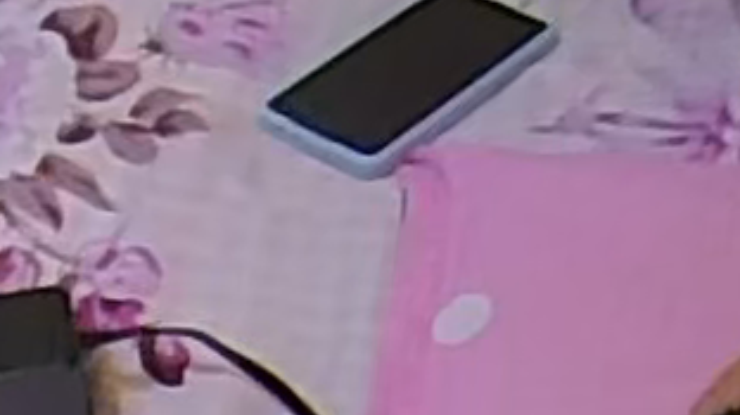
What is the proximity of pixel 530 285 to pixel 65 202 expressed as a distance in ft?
0.756

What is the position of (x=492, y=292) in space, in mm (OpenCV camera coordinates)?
(52, 36, 730)

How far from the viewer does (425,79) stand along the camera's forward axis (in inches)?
34.97

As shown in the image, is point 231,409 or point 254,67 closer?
point 231,409

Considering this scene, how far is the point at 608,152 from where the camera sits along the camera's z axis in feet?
2.747

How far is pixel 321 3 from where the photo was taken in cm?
95.3

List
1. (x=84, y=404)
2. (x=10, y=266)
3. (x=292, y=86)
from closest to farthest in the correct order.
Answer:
(x=84, y=404), (x=10, y=266), (x=292, y=86)

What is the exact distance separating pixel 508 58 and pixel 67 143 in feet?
0.770

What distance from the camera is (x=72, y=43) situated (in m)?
0.915

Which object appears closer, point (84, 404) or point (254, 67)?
point (84, 404)

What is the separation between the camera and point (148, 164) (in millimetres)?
839

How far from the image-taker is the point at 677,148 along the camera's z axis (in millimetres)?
850

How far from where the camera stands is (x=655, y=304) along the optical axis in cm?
69.9

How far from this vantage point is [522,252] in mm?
752

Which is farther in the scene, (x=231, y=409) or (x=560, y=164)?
(x=560, y=164)

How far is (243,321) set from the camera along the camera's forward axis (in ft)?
2.464

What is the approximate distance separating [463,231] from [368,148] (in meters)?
0.100

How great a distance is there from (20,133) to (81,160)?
3.7cm

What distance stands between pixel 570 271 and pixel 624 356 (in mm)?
73

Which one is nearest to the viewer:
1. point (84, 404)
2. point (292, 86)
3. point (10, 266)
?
point (84, 404)

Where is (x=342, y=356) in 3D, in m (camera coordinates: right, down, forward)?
(-0.012, 0.064, 0.735)

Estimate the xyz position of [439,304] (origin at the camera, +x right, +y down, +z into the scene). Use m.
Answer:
(0.030, 0.041, 0.730)

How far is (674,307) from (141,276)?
0.239 meters
